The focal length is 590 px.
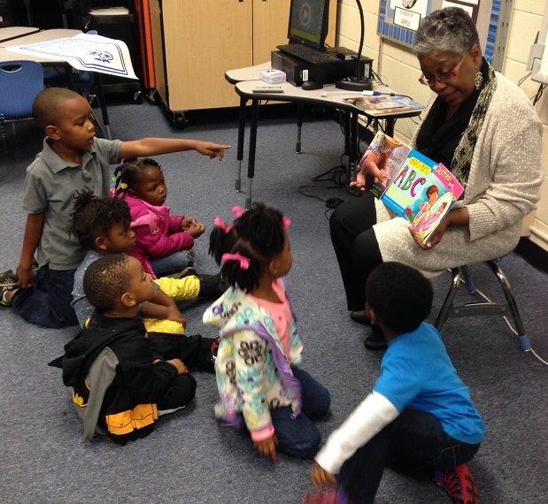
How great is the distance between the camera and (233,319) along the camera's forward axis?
1563mm

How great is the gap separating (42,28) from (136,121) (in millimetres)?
1218

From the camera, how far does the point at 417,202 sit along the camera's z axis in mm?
1871

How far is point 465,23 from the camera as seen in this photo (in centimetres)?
176

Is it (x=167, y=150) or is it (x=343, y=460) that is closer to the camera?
(x=343, y=460)

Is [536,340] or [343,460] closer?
[343,460]

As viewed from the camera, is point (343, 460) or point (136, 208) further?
point (136, 208)

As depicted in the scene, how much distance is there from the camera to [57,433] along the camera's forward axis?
1818mm

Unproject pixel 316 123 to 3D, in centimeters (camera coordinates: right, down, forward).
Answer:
(34, -102, 467)

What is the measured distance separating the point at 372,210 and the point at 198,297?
802 mm

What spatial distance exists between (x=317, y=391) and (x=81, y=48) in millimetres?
2772

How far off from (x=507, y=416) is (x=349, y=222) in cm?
85

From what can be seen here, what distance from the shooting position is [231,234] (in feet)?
5.00

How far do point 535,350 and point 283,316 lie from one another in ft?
3.54

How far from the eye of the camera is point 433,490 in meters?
1.61

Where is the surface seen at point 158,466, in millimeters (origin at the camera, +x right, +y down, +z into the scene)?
(-331, 618, 1699)

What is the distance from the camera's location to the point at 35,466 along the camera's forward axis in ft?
5.59

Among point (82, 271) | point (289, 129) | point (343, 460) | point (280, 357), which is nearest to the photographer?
point (343, 460)

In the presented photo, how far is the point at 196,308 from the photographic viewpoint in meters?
2.43

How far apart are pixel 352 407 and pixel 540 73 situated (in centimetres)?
153

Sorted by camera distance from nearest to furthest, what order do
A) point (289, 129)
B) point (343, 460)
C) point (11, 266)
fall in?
1. point (343, 460)
2. point (11, 266)
3. point (289, 129)

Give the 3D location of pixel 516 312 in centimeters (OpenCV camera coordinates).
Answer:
(85, 21, 208)

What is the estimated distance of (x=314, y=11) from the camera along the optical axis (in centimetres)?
314
